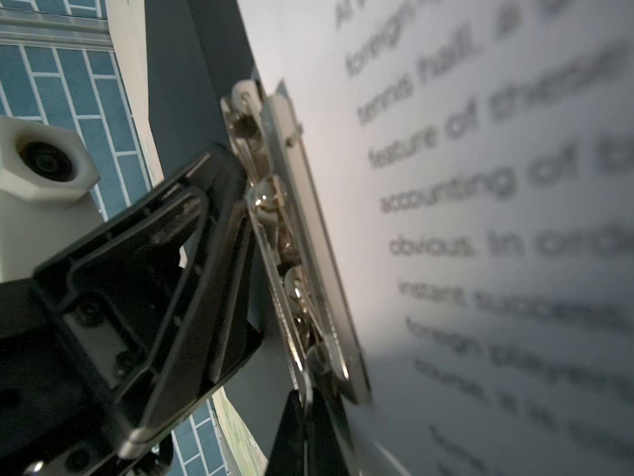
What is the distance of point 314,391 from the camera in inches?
3.33

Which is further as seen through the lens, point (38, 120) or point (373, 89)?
point (38, 120)

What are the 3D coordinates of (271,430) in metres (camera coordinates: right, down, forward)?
(-0.030, 0.116, 0.165)

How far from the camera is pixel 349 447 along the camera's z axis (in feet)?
0.268

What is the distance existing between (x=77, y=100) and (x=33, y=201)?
513mm

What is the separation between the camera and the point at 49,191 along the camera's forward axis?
110 millimetres

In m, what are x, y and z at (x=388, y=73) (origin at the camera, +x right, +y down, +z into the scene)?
(0.011, -0.024, 0.043)

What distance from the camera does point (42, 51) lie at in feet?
1.416

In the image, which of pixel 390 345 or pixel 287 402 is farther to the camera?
pixel 287 402

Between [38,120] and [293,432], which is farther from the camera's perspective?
[38,120]

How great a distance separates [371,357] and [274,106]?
0.062 metres

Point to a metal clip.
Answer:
[287,247]

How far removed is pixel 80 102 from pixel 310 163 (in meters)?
0.619

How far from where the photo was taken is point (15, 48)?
16.29 inches

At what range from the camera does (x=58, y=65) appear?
1.458ft

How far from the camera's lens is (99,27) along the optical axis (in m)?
0.456

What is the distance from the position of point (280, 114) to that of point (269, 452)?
0.670 ft

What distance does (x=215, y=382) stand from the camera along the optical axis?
0.114 m
